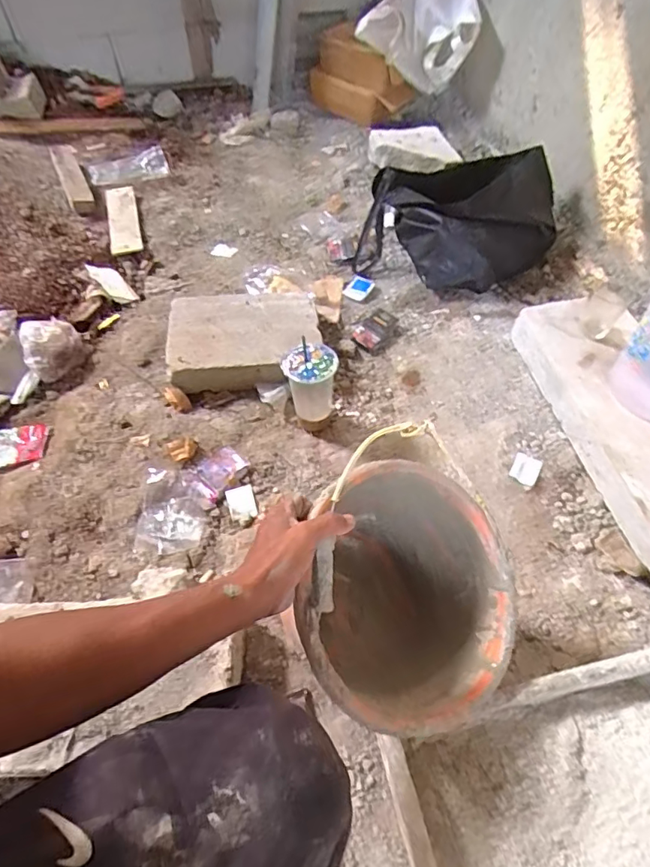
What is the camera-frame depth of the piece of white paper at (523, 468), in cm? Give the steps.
Edge pixels: (538, 459), (525, 489)
True size across the line of sight ≈ 5.6 cm
Size in the image = √((538 − 525)² + (489 − 459)²) = 33 px
Focal length ≈ 520 px
Distance from the camera = focal length × true size ÷ size in the image = 520 × 5.6 ÷ 33 = 88.2 cm
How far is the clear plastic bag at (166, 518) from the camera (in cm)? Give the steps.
Edge pixels: (163, 469), (163, 556)
True size across the line of sight ≈ 14.4 cm
Size in the image = 556 − 469 = 87 px
Distance from the camera = focal length × true size ÷ size in the image = 520 × 14.4 ÷ 87 = 86.1 cm
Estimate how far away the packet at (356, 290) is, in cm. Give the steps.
Edge pixels: (365, 277), (352, 300)
True size across the line of sight ≈ 6.0 cm
Size in the image = √((365 − 352)² + (300 − 277)²) = 26 px
Distance from the camera = focal length × true size ÷ size in the image = 520 × 6.0 ÷ 26 = 120.0 cm
